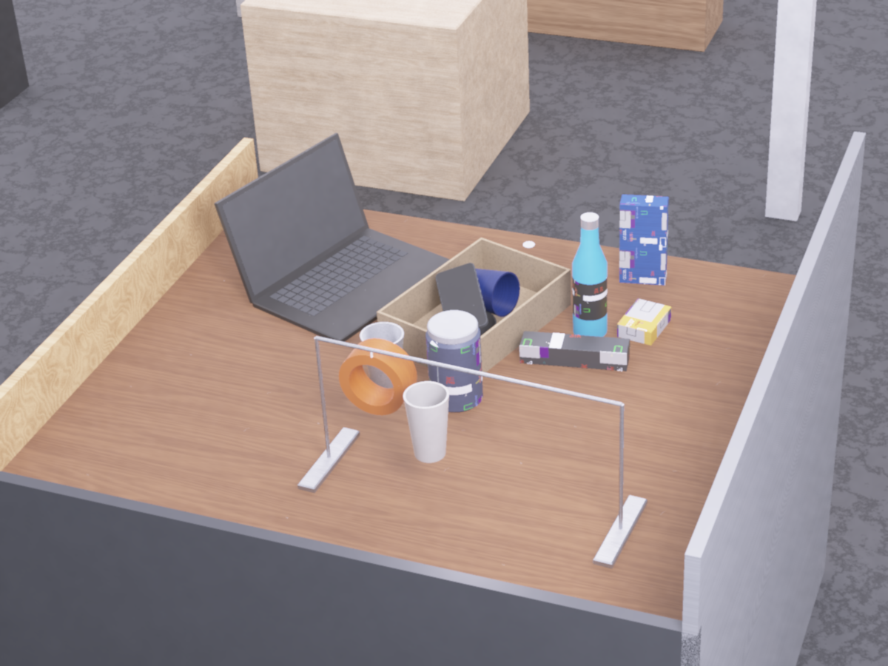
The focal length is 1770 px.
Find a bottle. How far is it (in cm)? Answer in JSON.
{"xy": [590, 282], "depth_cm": 302.8}
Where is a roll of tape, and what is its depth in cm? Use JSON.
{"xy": [368, 390], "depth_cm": 275.7}
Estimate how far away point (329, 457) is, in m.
2.833
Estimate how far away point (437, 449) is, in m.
2.658
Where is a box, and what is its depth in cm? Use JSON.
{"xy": [574, 351], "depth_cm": 300.8}
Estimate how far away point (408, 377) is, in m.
2.701
